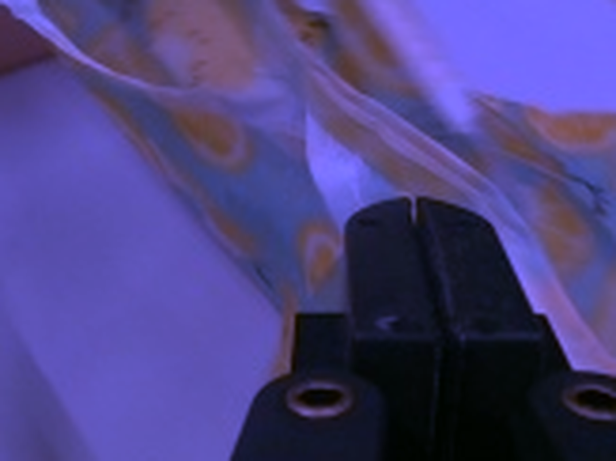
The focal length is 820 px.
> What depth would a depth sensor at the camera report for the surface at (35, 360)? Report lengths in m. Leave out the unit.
0.270
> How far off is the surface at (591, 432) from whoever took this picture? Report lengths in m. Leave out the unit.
0.067
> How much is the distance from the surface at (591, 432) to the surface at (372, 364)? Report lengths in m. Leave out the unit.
0.022
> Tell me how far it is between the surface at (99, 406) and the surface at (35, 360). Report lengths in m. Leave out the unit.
0.029
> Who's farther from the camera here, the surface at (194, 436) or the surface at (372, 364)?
surface at (194, 436)
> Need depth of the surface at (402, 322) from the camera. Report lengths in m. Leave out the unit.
0.082
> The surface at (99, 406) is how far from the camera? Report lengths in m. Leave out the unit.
0.258
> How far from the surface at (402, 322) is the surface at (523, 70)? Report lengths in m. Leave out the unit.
0.334
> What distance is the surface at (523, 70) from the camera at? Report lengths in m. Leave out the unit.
0.391
